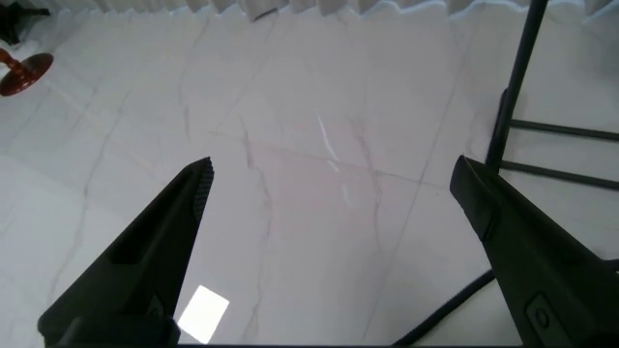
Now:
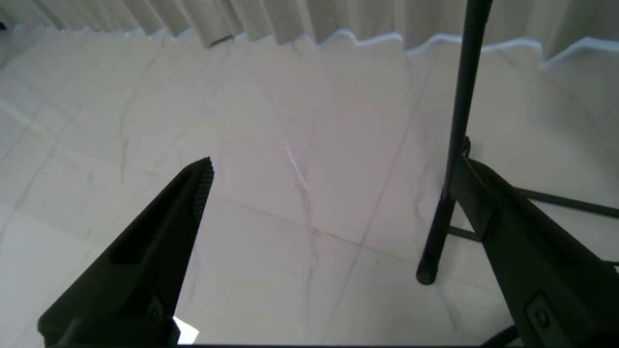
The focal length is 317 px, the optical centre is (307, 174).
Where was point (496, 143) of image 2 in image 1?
[541, 92]
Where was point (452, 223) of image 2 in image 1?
[504, 158]
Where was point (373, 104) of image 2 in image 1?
[421, 64]
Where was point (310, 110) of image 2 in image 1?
[361, 72]
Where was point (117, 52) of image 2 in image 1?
[164, 30]
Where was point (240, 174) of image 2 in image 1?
[300, 129]
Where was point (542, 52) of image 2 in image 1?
[584, 8]
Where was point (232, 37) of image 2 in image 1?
[276, 10]
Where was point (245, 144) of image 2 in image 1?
[301, 104]
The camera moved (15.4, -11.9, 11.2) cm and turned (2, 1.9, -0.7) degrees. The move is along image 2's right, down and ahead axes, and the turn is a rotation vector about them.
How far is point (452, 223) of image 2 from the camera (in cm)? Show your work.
In image 1: (504, 158)
Lens distortion: small
With the camera's turn undone = (504, 158) rotated by (-2, -1.9, 0.7) degrees = (490, 172)
Shift in y = 172 − 223 = -51 px
Pixels from centre = 172 − 174 = -2 px
Depth = (focal length × move down − pixels from centre × move ahead) ÷ shift = (317 × (-11.9) − (-2) × 11.2) ÷ (-51) = (-3772.3 − (-22.4)) ÷ (-51) = -3749.9 ÷ (-51) = 73.5 cm
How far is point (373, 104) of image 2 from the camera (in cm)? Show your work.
In image 1: (421, 64)
Lens distortion: small
With the camera's turn undone = (421, 64) rotated by (-2, -1.9, 0.7) degrees = (409, 79)
Shift in x = 409 − 373 = 36 px
Pixels from centre = 409 − 307 = 102 px
Depth = (focal length × move right − pixels from centre × move ahead) ÷ shift = (317 × 15.4 − 102 × 11.2) ÷ 36 = (4881.8 − 1142.4) ÷ 36 = 3739.4 ÷ 36 = 103.9 cm
